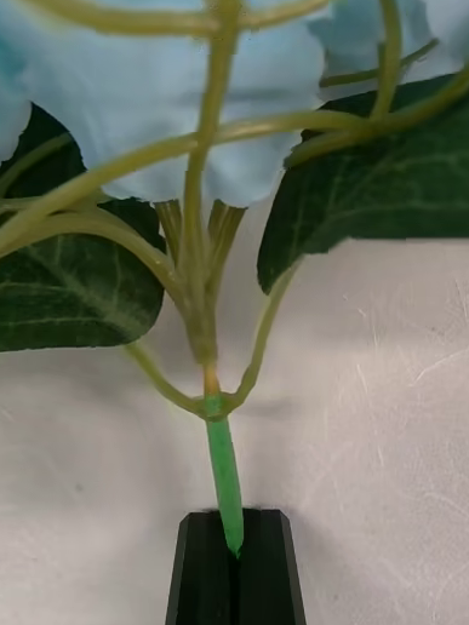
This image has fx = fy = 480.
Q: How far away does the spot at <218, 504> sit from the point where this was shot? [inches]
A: Looks like 3.8 inches.
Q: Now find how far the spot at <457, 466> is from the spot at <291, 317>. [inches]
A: They're about 1.9 inches apart.
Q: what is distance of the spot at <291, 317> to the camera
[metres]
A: Maybe 0.099 metres.
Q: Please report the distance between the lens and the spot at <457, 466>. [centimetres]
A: 10.3 centimetres from the camera.
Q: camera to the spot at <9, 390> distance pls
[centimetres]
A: Maybe 10.2 centimetres.
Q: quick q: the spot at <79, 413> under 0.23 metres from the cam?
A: Yes
